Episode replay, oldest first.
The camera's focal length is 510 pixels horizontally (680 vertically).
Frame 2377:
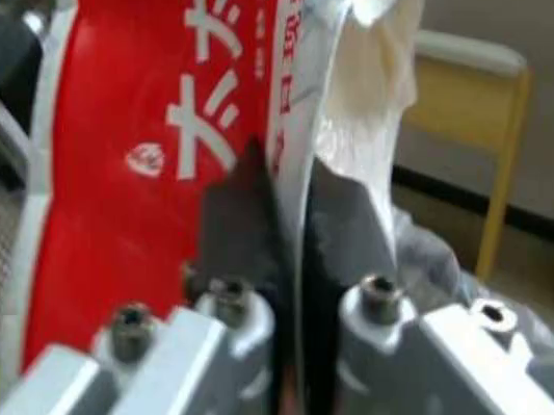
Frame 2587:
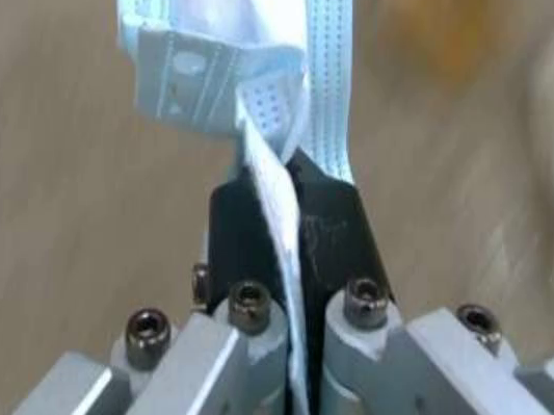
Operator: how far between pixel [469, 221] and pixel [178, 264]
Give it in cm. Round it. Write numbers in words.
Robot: twenty-four centimetres
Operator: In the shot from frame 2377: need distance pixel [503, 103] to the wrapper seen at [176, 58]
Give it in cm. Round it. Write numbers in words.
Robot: one hundred nine centimetres
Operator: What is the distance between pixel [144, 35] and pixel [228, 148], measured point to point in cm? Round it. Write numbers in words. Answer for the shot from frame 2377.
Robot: four centimetres
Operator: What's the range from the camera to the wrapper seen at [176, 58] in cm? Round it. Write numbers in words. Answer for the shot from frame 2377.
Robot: fourteen centimetres
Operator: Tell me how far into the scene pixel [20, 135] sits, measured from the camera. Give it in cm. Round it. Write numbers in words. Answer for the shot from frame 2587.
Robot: thirty-six centimetres
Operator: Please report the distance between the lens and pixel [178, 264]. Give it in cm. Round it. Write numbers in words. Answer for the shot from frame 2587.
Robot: thirty-five centimetres
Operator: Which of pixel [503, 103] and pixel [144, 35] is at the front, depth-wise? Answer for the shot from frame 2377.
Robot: pixel [144, 35]
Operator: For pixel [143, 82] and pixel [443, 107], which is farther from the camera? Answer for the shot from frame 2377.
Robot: pixel [443, 107]
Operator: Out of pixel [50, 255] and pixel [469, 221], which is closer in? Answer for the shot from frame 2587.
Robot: pixel [50, 255]
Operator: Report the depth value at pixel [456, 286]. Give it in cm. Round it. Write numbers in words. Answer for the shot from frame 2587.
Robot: forty centimetres
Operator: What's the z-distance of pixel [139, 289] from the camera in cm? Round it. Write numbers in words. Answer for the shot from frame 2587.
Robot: thirty-four centimetres
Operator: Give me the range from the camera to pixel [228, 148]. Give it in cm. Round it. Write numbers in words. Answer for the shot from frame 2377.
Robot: fourteen centimetres
